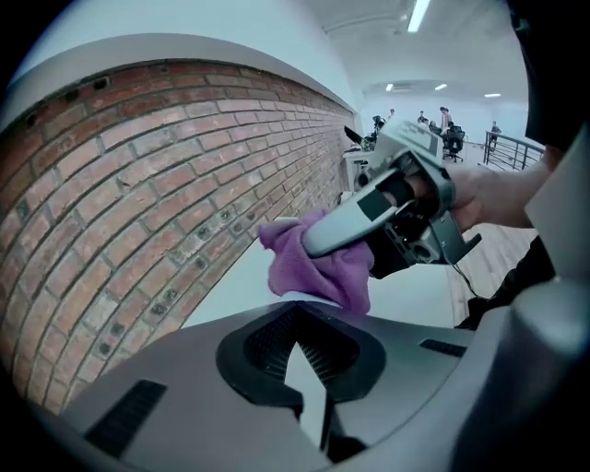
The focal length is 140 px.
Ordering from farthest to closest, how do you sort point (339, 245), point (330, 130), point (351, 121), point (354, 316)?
point (351, 121) → point (330, 130) → point (339, 245) → point (354, 316)

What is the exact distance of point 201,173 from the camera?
0.347 m

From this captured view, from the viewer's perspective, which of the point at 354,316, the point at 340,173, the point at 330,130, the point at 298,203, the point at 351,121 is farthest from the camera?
the point at 351,121

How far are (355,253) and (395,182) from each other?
71 millimetres

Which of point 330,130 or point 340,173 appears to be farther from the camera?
point 340,173

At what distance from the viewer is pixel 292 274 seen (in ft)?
0.358

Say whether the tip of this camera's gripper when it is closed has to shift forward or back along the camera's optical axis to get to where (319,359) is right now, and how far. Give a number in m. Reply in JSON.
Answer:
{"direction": "back", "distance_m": 0.033}

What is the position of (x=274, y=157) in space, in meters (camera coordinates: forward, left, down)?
(0.605, 0.096, -0.369)

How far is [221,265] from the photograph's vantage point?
0.428 m

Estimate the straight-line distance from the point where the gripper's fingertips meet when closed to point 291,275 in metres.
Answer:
0.024

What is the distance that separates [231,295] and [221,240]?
0.585ft

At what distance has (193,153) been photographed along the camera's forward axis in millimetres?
316

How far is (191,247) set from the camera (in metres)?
0.343

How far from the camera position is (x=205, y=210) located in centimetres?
37.1

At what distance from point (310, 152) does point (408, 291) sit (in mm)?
979

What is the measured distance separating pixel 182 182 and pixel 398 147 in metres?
0.453

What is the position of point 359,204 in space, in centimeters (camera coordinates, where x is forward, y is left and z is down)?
(9.8, -4.9, -2.3)

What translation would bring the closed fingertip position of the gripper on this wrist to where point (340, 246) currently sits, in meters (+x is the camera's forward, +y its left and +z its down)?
(-0.007, -0.027, -0.045)

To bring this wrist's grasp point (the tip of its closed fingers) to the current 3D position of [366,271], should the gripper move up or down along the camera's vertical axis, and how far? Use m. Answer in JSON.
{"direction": "up", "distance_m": 0.024}

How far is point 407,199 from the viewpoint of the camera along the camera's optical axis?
0.323ft

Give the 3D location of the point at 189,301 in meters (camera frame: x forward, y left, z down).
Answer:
(0.333, 0.311, 0.198)

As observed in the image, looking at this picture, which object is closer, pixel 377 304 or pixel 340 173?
pixel 377 304

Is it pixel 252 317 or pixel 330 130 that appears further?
pixel 330 130

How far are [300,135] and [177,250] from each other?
0.908 metres

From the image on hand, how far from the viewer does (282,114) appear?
24.45 inches

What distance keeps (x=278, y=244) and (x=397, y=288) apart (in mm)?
303

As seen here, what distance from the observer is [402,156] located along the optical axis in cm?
9.2
